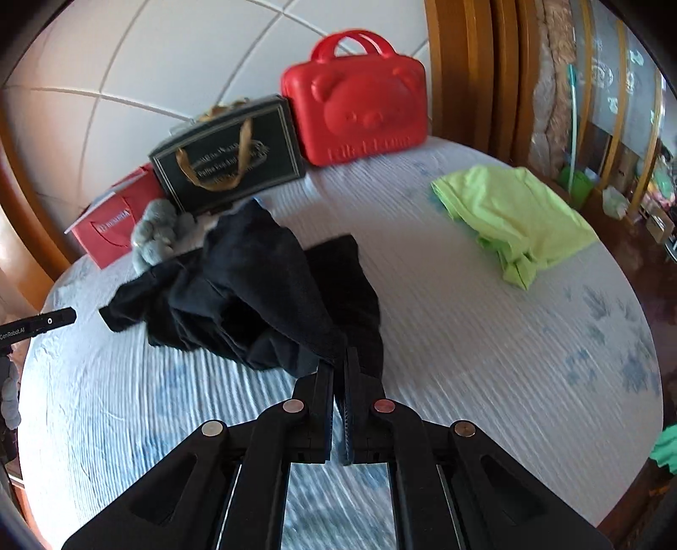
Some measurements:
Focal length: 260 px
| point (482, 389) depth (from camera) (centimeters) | 20.9 |
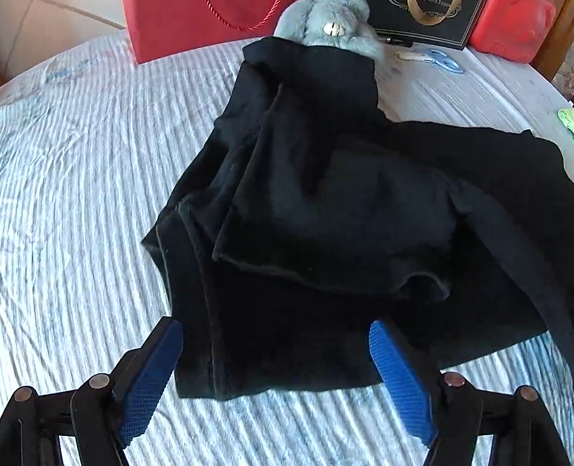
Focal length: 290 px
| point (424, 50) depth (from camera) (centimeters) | 37.0 |
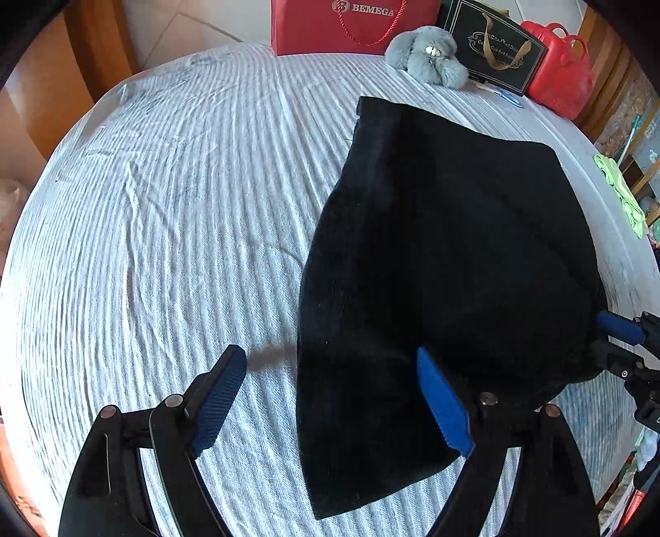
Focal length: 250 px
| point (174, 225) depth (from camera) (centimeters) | 15.0 |
